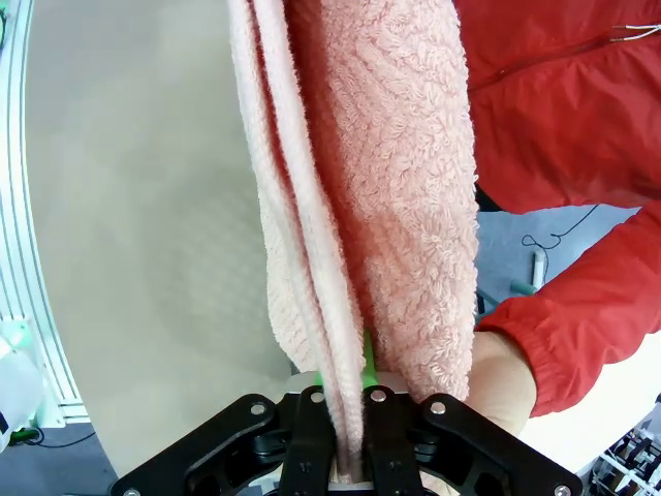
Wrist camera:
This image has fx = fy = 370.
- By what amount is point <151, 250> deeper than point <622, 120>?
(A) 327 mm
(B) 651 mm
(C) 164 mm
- C
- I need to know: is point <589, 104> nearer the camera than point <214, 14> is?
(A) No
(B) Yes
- B
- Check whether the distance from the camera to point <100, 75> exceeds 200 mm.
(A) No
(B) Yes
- B
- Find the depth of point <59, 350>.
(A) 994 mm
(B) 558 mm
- B
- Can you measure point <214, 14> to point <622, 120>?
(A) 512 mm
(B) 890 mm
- A
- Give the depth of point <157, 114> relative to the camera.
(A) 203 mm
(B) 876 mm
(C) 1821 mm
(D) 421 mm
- D
